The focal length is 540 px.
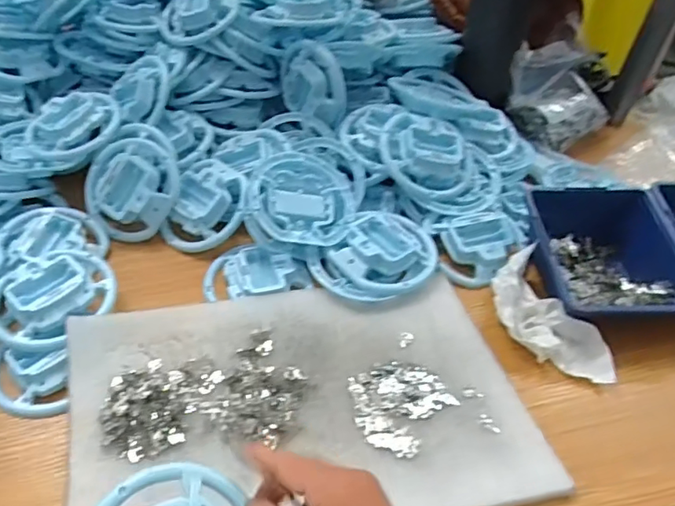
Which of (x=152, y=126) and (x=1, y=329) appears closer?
(x=1, y=329)

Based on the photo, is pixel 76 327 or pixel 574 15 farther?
pixel 574 15

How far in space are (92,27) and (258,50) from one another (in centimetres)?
20.2

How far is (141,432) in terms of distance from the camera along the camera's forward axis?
0.377 meters

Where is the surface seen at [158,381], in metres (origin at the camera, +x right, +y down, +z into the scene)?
(-0.139, 0.099, 0.405)

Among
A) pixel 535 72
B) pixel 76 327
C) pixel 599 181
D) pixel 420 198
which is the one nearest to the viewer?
pixel 76 327

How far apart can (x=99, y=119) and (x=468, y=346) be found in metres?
0.433

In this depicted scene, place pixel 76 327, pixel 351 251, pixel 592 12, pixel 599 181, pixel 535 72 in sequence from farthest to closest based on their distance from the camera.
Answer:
pixel 592 12
pixel 535 72
pixel 599 181
pixel 351 251
pixel 76 327

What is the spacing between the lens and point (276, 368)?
1.407 feet

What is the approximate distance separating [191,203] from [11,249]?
0.171 metres

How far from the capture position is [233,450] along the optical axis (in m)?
0.377

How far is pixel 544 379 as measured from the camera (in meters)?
0.454

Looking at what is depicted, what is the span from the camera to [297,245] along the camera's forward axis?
1.660 feet

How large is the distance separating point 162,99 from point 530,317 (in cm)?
42.2

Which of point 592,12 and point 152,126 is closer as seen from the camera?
point 152,126

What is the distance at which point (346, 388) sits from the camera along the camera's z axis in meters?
0.420

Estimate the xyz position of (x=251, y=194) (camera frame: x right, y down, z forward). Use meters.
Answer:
(-0.081, -0.055, 0.496)

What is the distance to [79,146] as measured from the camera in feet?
1.762

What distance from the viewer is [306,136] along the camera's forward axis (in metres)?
0.603

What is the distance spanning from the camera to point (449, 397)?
1.386 feet

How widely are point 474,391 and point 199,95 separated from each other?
43.2 cm

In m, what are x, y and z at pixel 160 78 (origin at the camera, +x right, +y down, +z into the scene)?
(-0.190, -0.188, 0.562)

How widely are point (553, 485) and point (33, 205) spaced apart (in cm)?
53.7
